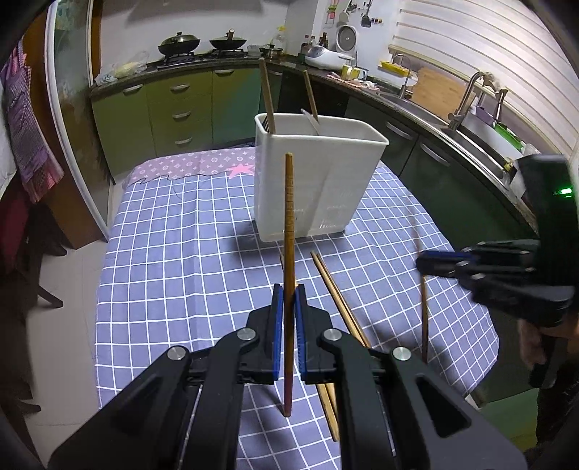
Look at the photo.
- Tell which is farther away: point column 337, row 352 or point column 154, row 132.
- Point column 154, row 132
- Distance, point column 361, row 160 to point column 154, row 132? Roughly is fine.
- 163 cm
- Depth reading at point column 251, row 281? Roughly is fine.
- 26 cm
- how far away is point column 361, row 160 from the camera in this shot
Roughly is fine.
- 23 cm
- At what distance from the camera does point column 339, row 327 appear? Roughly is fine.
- 24 cm
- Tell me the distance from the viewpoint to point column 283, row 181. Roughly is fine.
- 22 cm
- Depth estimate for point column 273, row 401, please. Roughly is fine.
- 18 cm
